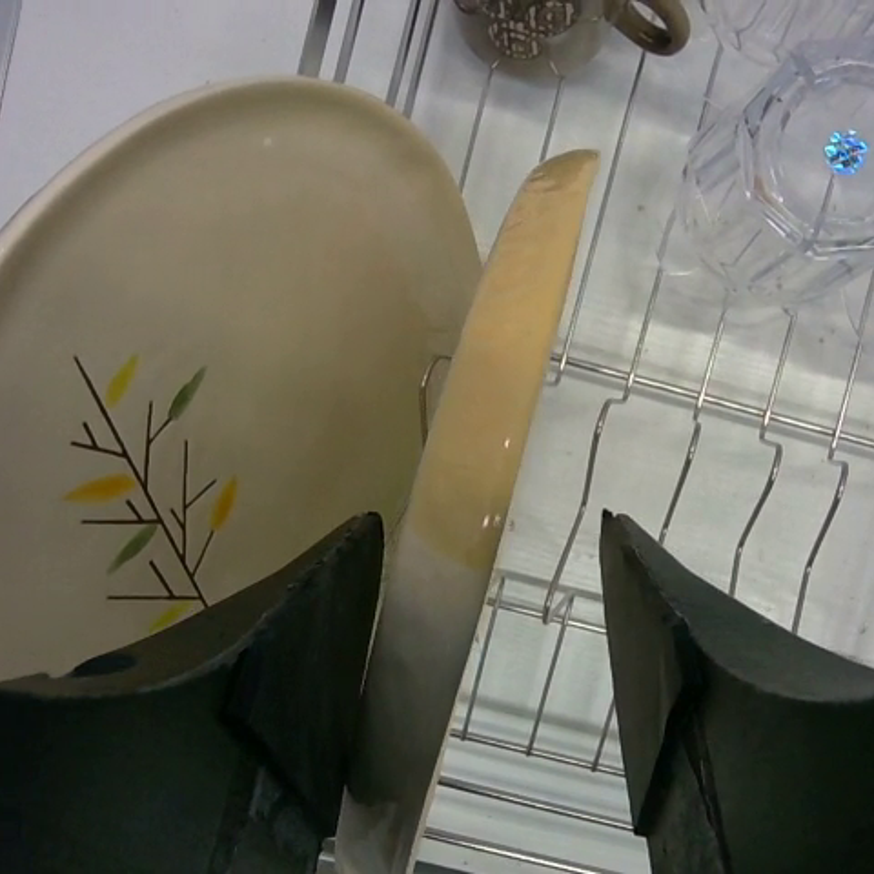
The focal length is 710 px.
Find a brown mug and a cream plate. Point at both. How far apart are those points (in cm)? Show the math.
Brown mug: pixel (547, 37), depth ≈ 25.3 cm
Cream plate: pixel (179, 359), depth ≈ 15.3 cm
Offset across the image ≈ 15.2 cm
Depth offset = 25.3 − 15.3 = 10.0 cm
Straight-line distance = √(offset across the image² + depth offset²) = √(15.2² + 10.0²) = 18.2 cm
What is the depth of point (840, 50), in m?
0.207
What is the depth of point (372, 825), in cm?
11.1
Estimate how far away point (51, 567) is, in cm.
13.9
